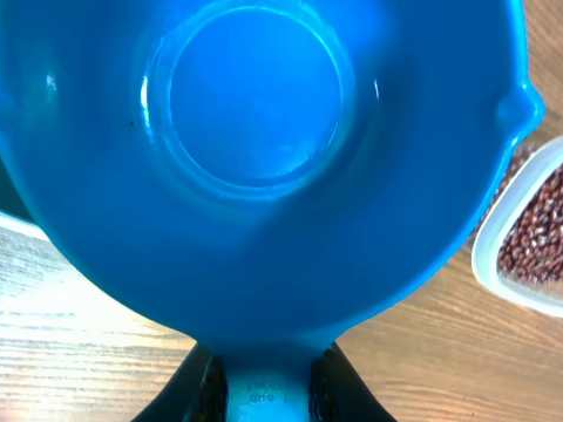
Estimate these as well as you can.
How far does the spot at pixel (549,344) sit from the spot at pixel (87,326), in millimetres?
They're about 495 mm apart.

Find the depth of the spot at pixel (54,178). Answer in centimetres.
Depth: 7.1 cm.

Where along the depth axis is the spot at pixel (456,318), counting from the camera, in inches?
I'd estimate 14.9 in.

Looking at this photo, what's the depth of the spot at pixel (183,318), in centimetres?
About 7.1 cm from the camera.

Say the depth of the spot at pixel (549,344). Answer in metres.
0.450 m from the camera.

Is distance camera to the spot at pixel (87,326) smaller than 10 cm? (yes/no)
No

